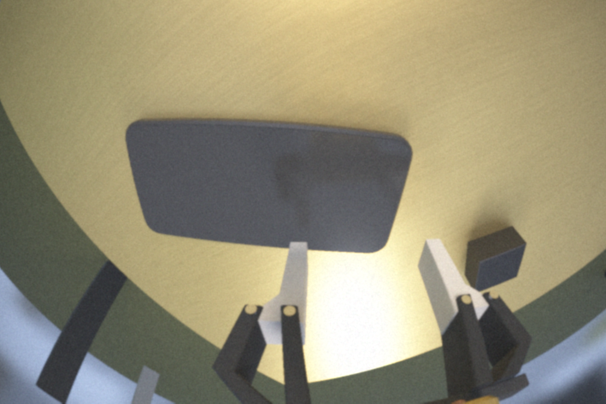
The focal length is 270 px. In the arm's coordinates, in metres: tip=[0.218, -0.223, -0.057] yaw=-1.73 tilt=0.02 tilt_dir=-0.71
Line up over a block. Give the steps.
Block: at (494, 258)
Where the gripper would land: (361, 232)
Error right in the image ≈ 0.095 m
Error up in the image ≈ -0.017 m
Image right, in the arm's axes = (cos(yaw), sin(yaw)) = (cos(-1.73), sin(-1.73)) = (-0.159, -0.987)
Image up, in the arm's axes = (-sin(yaw), cos(yaw)) = (0.987, -0.159)
Move = error right · image right + error up · image up = 0.095 · (-0.159, -0.987) + (-0.017) · (0.987, -0.159) = (-0.032, -0.091) m
Target = tip + move = (0.218, -0.223) + (-0.032, -0.091) = (0.186, -0.314) m
Length of the move = √((-0.032)² + (-0.091)²) = 0.096 m
Already lined up (within 0.02 m)? 0.096 ≥ 0.02, so no
